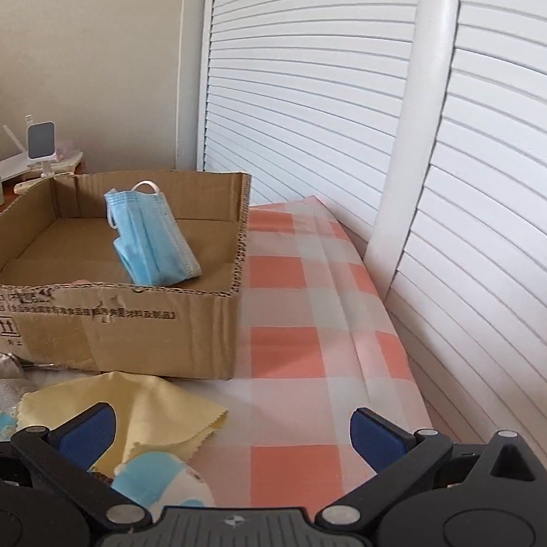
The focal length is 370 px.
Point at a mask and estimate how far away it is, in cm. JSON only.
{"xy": [149, 243], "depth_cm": 28.7}
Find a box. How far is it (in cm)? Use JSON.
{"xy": [90, 326], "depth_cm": 21.8}
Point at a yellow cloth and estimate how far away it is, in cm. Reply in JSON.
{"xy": [139, 410], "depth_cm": 22.1}
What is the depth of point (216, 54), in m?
0.741
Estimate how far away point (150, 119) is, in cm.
90.8
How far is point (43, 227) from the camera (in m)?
0.390
